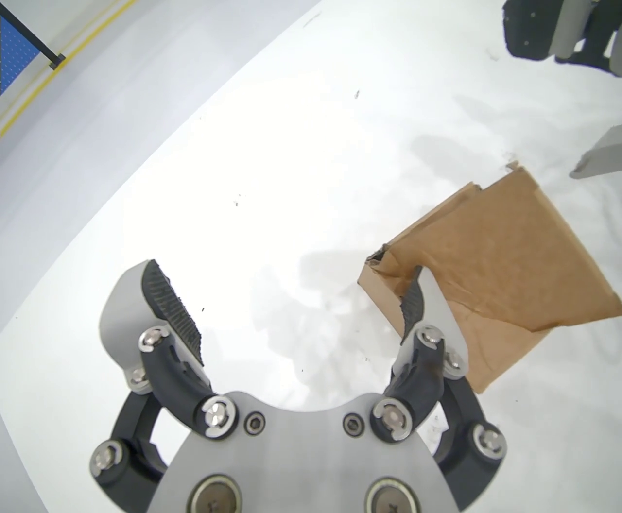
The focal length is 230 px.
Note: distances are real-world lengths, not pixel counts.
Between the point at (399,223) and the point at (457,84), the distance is 17.4 cm.
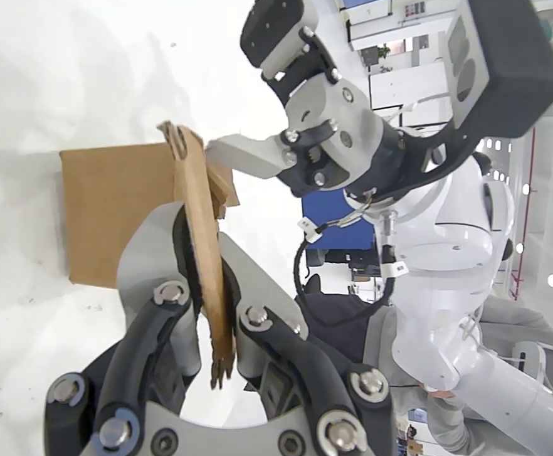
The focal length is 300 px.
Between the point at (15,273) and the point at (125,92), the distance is 16.2 cm.
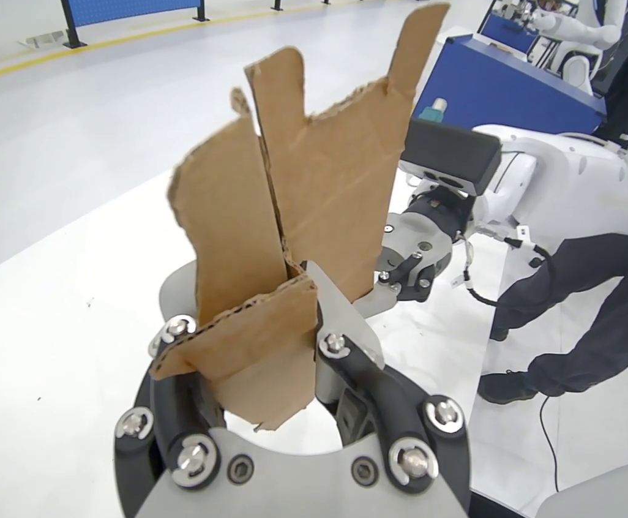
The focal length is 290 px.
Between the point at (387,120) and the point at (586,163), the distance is 31.0 cm.
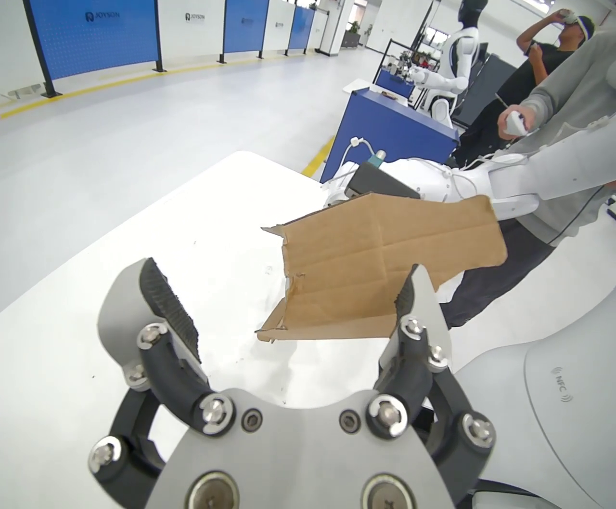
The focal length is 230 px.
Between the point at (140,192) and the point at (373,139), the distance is 145.8 cm.
